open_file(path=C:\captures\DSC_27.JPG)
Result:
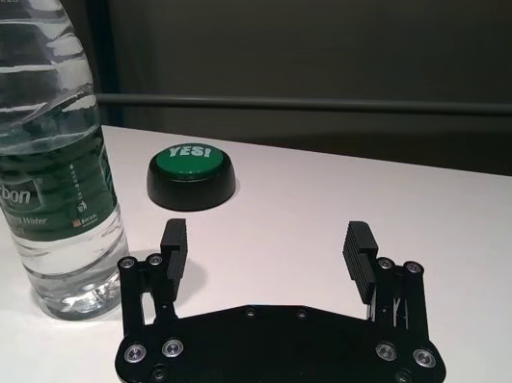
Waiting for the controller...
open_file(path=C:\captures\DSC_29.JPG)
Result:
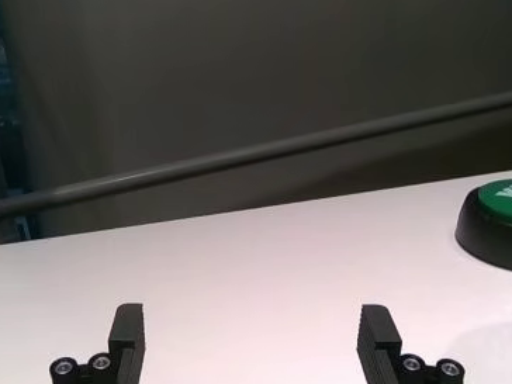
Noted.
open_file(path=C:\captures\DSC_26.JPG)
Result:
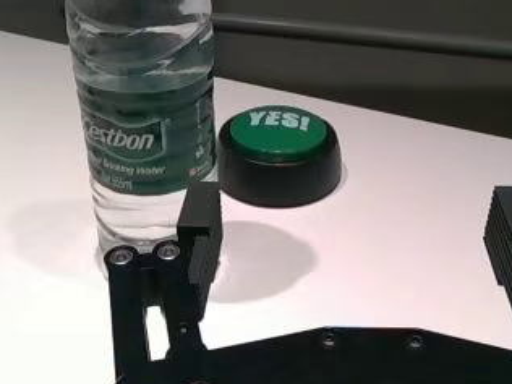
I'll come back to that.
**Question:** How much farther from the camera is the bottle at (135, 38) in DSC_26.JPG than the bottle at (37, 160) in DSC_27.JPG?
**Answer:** 8.0 centimeters

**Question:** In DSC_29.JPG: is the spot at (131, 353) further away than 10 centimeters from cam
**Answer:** Yes

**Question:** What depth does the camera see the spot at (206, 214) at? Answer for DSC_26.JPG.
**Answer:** 16.5 centimeters

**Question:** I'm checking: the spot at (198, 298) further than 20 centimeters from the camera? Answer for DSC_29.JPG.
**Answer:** Yes

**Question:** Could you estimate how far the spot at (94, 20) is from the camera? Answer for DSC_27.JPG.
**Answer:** 90.4 centimeters

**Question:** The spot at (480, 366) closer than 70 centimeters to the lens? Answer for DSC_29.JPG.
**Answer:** Yes

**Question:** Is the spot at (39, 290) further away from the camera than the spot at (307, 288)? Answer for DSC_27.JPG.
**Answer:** No

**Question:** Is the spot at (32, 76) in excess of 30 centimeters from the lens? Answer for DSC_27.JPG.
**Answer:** No

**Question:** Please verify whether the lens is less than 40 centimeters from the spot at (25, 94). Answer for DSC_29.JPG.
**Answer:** No

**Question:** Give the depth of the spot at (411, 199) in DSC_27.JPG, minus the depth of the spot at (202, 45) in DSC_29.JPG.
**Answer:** -49.5 centimeters

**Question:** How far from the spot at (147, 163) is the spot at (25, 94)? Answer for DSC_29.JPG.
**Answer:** 22.2 centimeters

